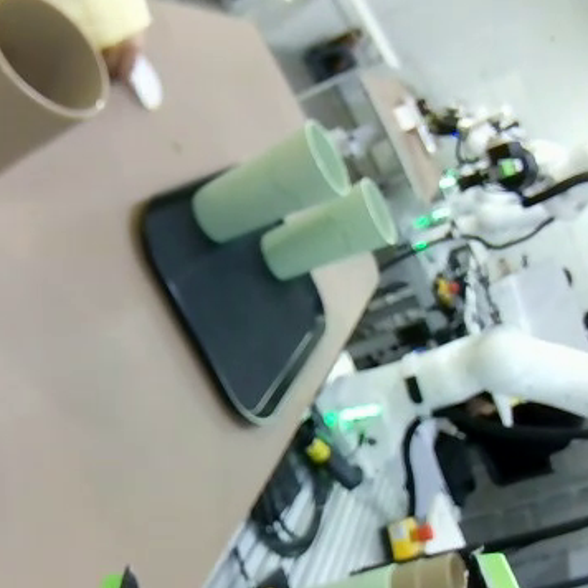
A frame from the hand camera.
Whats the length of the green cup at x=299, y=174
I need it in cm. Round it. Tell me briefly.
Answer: Estimated 18 centimetres.
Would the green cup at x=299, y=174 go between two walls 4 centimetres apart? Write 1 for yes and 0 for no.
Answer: 0
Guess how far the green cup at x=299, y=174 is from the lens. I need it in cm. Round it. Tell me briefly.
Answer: About 59 centimetres from the camera.
